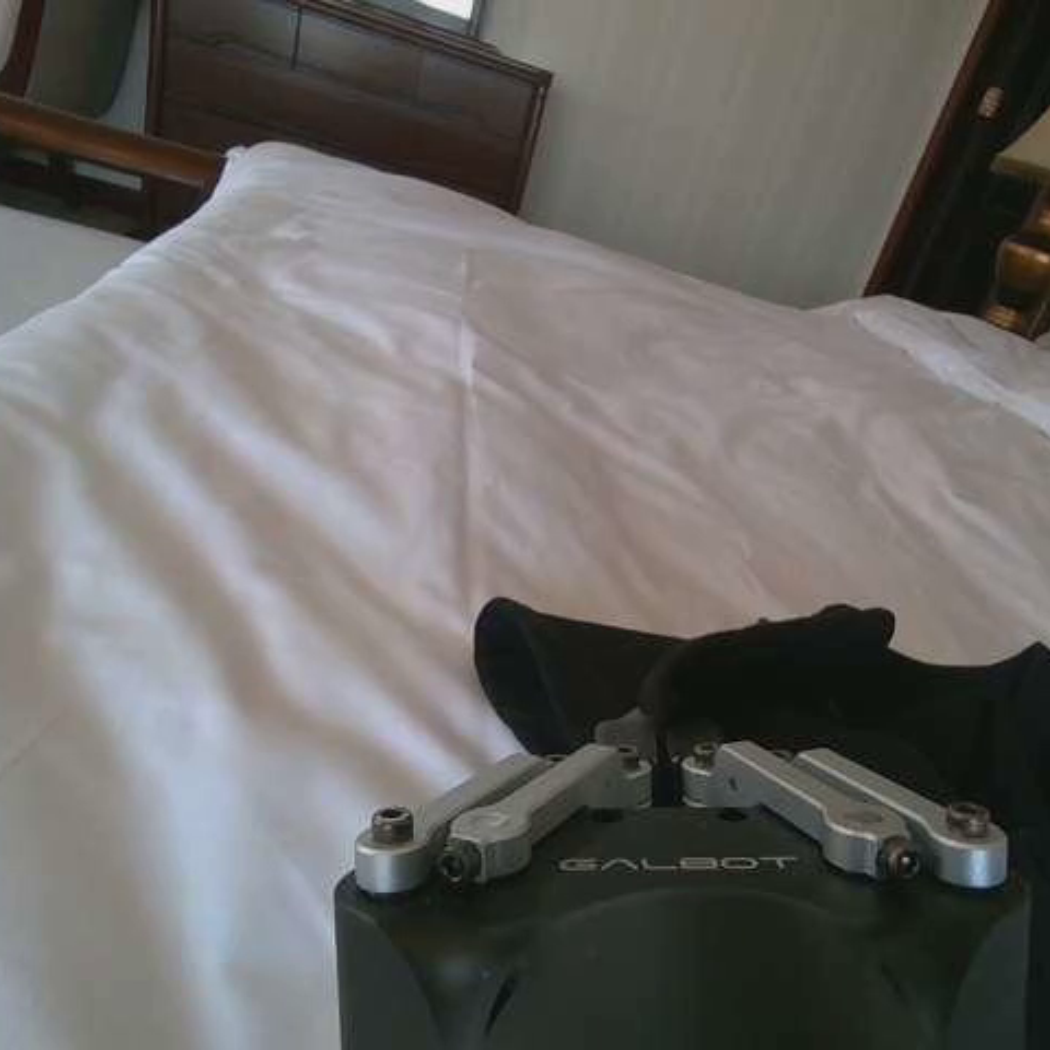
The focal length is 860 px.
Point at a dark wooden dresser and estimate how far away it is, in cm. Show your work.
Position in the image: (346, 77)
Opposite edges: (152, 48), (538, 126)
Span in pixels = √((538 − 152)² + (126 − 48)²) = 394 px
Actual span ≈ 113.0 cm
Depth = focal length × actual span / span in pixels = 860 × 113.0 / 394 = 246.6 cm
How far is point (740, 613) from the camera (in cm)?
47.4
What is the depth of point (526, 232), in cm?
130.4
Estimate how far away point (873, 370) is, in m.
1.183
